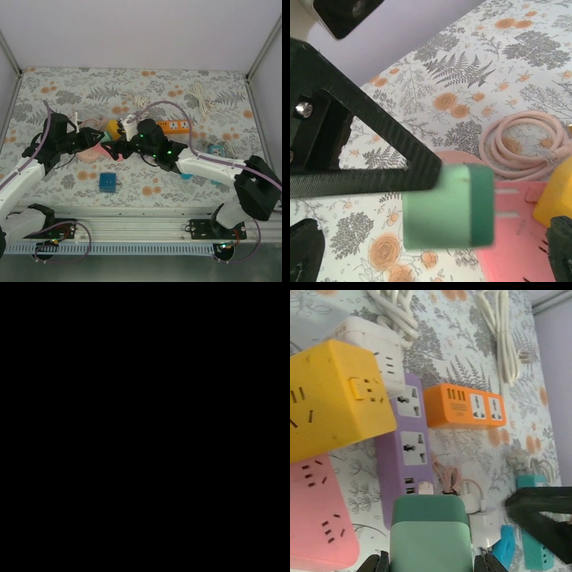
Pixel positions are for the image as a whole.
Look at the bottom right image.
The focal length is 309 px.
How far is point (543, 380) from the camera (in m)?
0.795
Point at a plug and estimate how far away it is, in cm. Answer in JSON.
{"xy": [431, 531], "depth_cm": 10.0}
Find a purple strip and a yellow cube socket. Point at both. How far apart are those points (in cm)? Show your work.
Purple strip: at (411, 442), depth ≈ 30.7 cm
Yellow cube socket: at (322, 396), depth ≈ 17.4 cm
Gap across the image ≈ 4.8 cm
Depth gap = 30.7 - 17.4 = 13.3 cm
Distance = sqrt(gap across the image^2 + depth gap^2) = sqrt(4.8^2 + 13.3^2) = 14.1 cm
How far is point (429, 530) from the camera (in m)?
0.100
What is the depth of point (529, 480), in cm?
52.0
